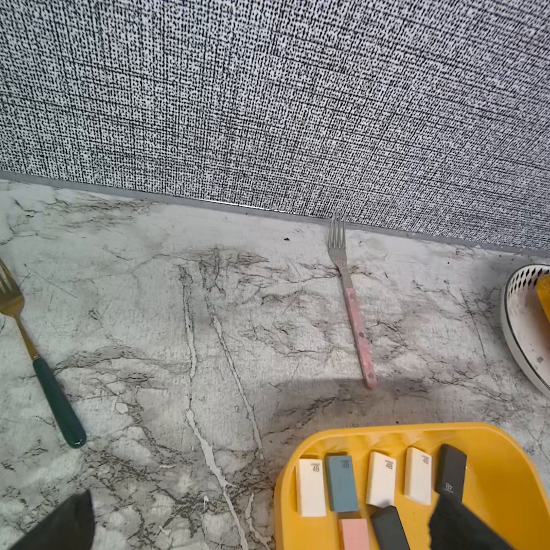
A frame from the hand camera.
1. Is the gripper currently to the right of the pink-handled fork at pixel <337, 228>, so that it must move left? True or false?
false
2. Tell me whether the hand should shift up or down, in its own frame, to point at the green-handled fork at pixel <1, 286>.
It's down.
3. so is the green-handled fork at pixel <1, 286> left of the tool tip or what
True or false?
true
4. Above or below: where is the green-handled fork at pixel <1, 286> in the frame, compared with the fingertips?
In the frame, the green-handled fork at pixel <1, 286> is above the fingertips.
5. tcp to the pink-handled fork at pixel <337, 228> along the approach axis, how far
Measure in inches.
15.6 in or so.
